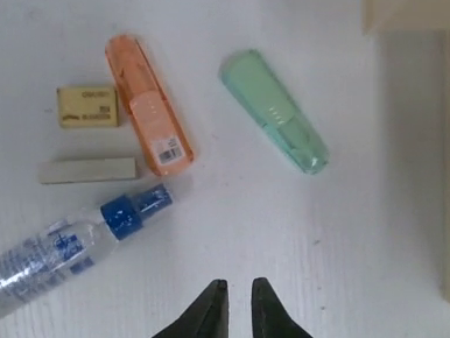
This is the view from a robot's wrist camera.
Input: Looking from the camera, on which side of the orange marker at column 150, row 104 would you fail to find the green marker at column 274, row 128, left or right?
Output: left
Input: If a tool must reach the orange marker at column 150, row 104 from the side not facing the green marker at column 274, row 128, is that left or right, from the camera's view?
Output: left
